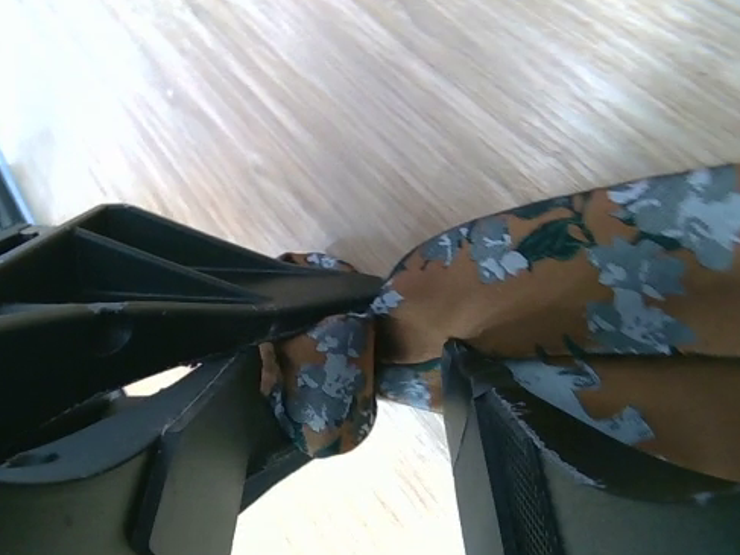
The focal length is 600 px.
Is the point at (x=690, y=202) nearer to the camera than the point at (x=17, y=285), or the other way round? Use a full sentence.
Between the point at (x=17, y=285) and the point at (x=690, y=202), the one more in the foreground is the point at (x=690, y=202).
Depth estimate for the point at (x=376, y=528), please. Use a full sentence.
Seen from the camera, the point at (x=376, y=528) lies at a depth of 195mm.
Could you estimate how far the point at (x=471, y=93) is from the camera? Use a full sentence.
Measured from the camera, the point at (x=471, y=93) is 135mm away.
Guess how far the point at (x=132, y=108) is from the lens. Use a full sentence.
The camera's distance to the point at (x=132, y=108) comes out to 272mm.
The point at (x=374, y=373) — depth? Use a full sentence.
In camera coordinates, the point at (x=374, y=373) has a depth of 161mm.
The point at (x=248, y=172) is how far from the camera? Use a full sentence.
The distance from the camera to the point at (x=248, y=172) is 211mm.
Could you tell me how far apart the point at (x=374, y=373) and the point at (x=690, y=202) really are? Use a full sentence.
A straight line from the point at (x=374, y=373) to the point at (x=690, y=202) would be 89mm long.
